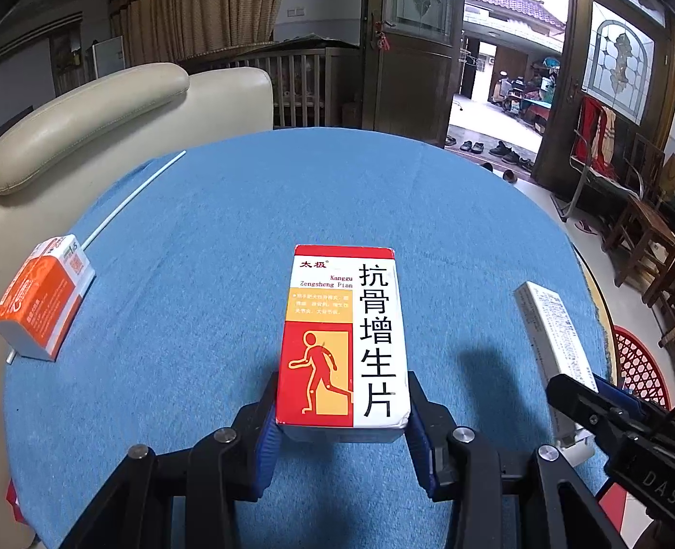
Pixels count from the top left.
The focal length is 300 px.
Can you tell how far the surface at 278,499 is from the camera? 0.14 m
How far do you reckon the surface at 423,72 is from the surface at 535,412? 2.19 m
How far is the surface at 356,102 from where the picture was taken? 1.69 m
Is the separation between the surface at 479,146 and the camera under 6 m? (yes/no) Yes
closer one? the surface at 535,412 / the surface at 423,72 The surface at 535,412
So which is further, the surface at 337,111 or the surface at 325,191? The surface at 337,111
